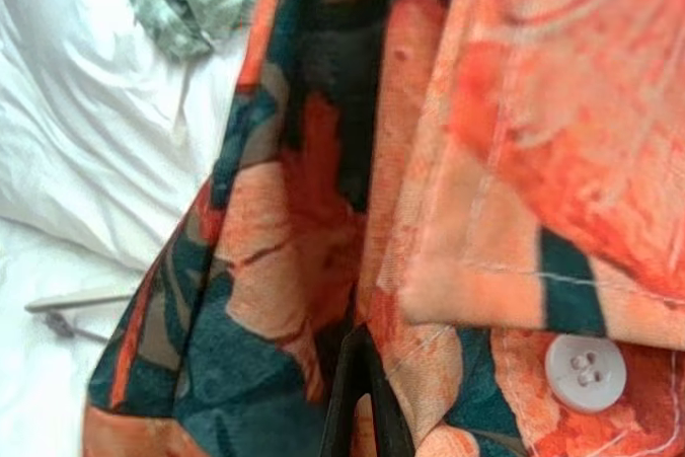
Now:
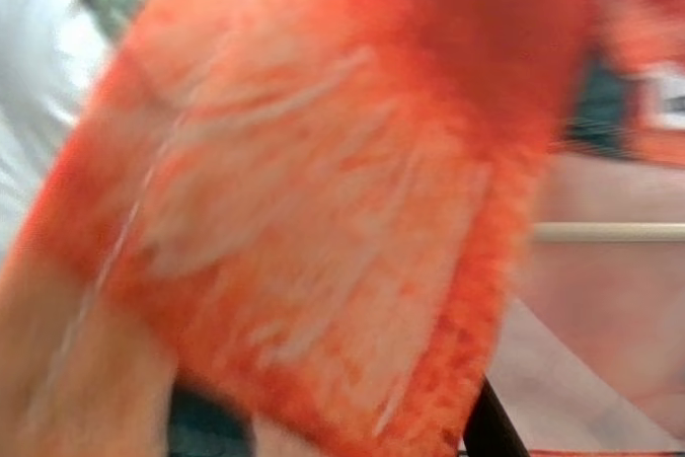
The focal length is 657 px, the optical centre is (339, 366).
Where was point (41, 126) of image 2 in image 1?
[60, 71]
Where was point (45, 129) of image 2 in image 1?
[64, 74]
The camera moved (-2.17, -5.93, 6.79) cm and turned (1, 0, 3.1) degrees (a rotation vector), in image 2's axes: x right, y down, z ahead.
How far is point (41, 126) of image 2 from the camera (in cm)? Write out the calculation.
Same point in image 1: (60, 71)
Lens distortion: small
With the camera's turn undone = (60, 71) rotated by (-1, 0, -3.1) degrees = (47, 100)
Disparity in y = 100 - 126 = -26 px
Pixels from centre = 100 - 366 = -266 px
Depth = (focal length * move down - pixels from centre * move ahead) / disparity = (657 * (-5.93) - (-266) * 6.79) / (-26) = (-3896.01 - (-1806.14)) / (-26) = -2089.87 / (-26) = 80.4 cm
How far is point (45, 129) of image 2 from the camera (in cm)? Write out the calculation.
Same point in image 1: (64, 74)
Lens distortion: small
With the camera's turn undone = (64, 74) rotated by (-1, 0, -3.1) degrees = (51, 103)
Disparity in y = 103 - 129 = -26 px
Pixels from centre = 103 - 366 = -263 px
Depth = (focal length * move down - pixels from centre * move ahead) / disparity = (657 * (-5.93) - (-263) * 6.79) / (-26) = (-3896.01 - (-1785.77)) / (-26) = -2110.24 / (-26) = 81.2 cm
